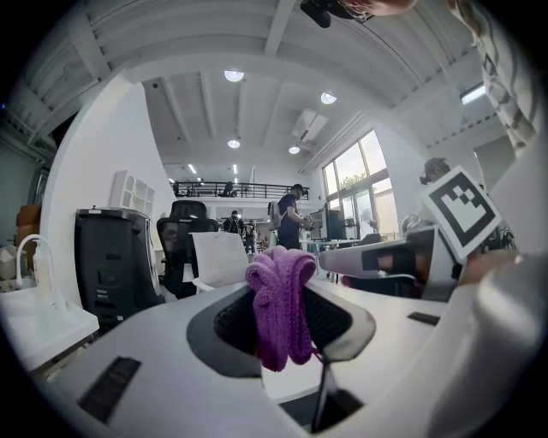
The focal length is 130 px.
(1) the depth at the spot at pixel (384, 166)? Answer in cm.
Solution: It's 326.5 centimetres away.
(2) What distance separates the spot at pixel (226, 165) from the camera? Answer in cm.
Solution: It's 630.8 centimetres away.
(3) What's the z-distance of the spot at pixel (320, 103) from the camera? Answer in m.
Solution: Approximately 3.767 metres.
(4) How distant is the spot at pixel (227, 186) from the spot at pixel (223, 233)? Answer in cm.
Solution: Roughly 553.0 centimetres.
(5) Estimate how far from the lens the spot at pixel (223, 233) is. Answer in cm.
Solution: Its depth is about 106.2 centimetres.
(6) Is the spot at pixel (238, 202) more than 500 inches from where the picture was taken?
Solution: no
